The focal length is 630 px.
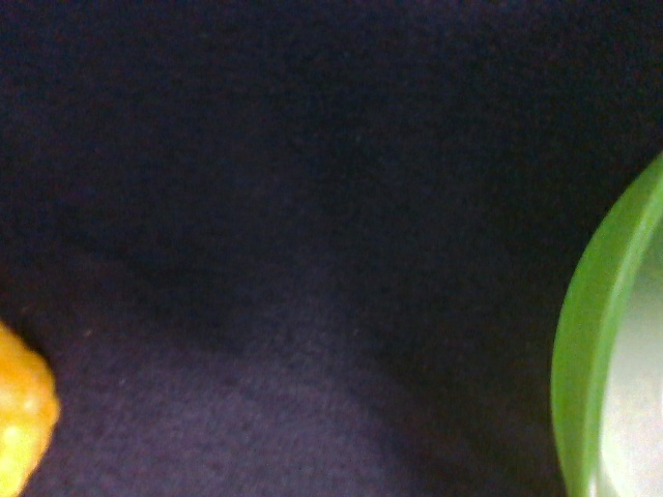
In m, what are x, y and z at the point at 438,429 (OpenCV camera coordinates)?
(0.019, 0.031, 0.111)

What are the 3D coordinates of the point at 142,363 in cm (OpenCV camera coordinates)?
(-3.4, 2.0, 11.2)

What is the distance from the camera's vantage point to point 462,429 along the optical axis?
0.363 ft

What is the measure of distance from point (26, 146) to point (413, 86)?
0.07m

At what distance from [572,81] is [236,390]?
0.08 metres

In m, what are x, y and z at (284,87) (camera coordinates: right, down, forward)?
(-0.009, -0.029, 0.112)

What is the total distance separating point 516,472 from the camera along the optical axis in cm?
11.0

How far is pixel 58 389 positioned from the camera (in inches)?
4.43

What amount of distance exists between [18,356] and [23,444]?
0.042 feet

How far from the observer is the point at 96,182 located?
0.11 m

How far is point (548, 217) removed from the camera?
0.363ft

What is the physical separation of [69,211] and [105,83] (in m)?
0.02

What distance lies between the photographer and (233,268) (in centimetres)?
11.2

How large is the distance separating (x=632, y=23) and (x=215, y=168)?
0.08m

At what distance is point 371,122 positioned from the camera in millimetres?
112

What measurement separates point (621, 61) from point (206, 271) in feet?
0.27

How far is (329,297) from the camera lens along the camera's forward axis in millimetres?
111

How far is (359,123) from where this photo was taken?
0.366 ft
